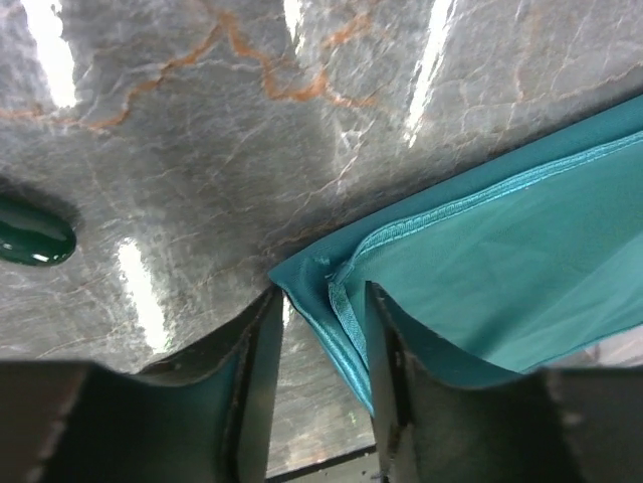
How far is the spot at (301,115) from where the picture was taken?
about 10.5 cm

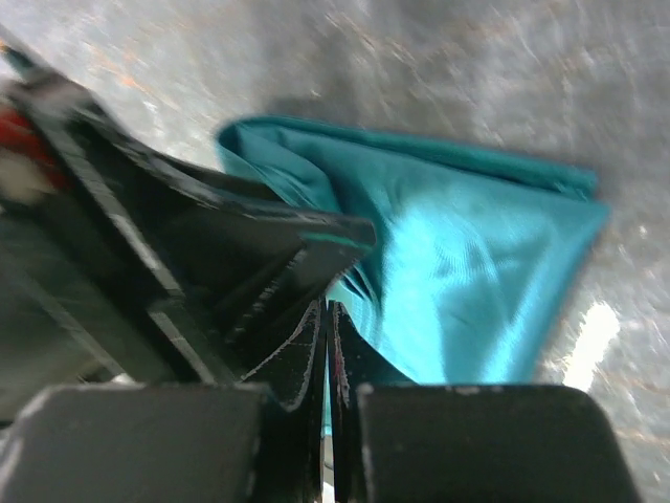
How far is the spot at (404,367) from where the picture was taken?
about 24.9 cm

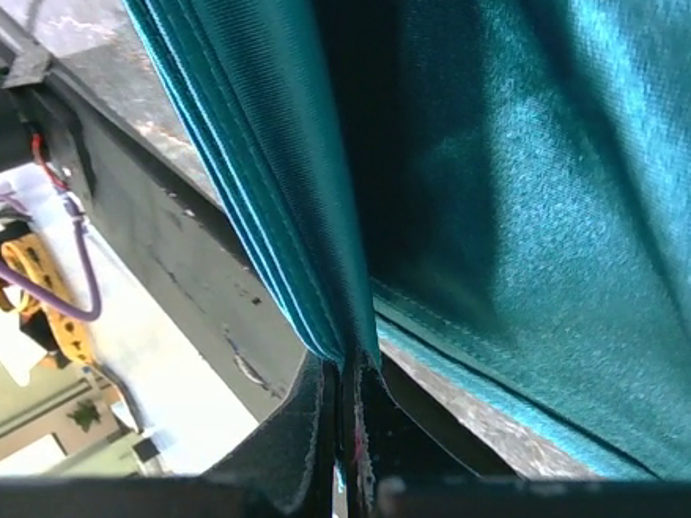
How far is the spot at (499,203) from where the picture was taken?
about 12.7 cm

